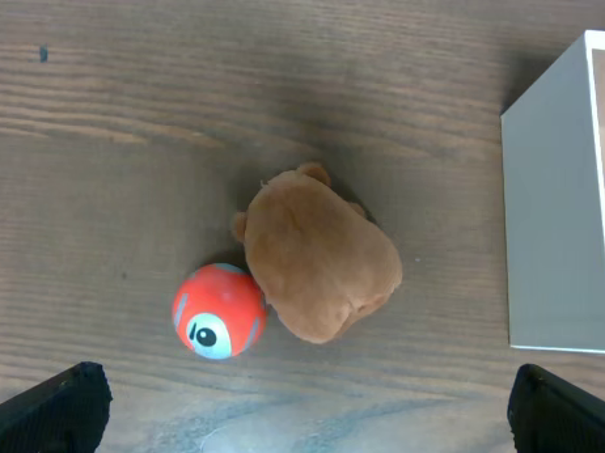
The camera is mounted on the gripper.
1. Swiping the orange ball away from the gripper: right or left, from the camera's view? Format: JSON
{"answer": "left"}
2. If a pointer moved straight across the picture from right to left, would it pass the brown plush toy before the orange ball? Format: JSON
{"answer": "yes"}
